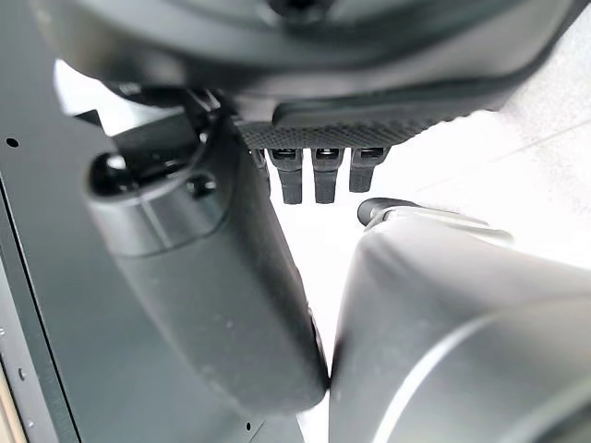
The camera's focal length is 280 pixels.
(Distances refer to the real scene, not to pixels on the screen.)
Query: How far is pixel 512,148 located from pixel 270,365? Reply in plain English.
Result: Estimated: 62.4 cm.
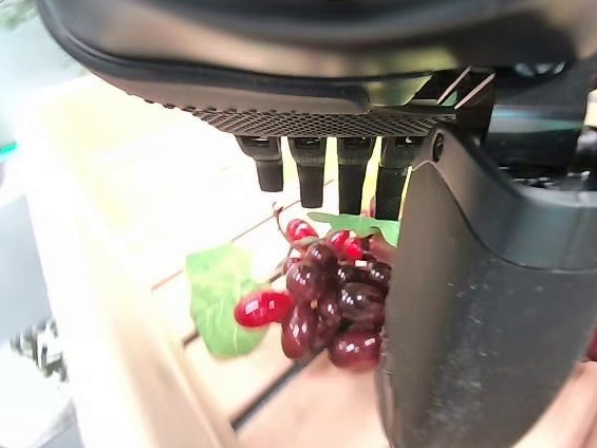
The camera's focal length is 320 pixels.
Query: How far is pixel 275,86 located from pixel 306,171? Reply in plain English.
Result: Estimated: 9.1 cm.
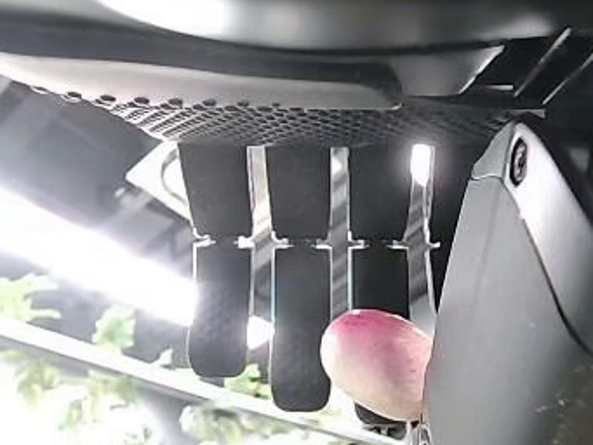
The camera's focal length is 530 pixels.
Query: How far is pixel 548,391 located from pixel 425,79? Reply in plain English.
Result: Estimated: 3.9 cm.
